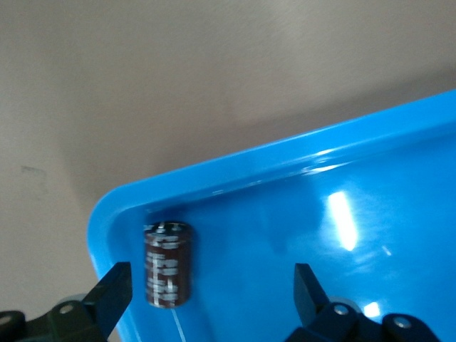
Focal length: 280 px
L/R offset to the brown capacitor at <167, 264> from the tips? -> Left: 0.025 m.
